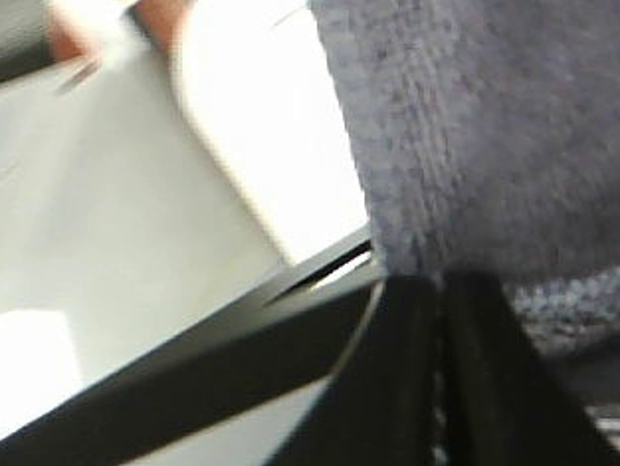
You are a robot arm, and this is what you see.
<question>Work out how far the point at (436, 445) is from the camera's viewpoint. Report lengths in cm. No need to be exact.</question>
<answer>11 centimetres</answer>
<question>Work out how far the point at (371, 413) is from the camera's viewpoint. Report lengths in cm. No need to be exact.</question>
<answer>9 centimetres</answer>
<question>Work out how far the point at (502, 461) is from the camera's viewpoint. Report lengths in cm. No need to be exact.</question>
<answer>8 centimetres</answer>
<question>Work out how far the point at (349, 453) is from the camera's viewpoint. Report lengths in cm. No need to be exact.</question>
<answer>8 centimetres</answer>
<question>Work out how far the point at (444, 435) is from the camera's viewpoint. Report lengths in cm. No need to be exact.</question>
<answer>11 centimetres</answer>
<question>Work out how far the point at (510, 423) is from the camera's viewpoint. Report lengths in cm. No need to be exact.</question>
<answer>9 centimetres</answer>
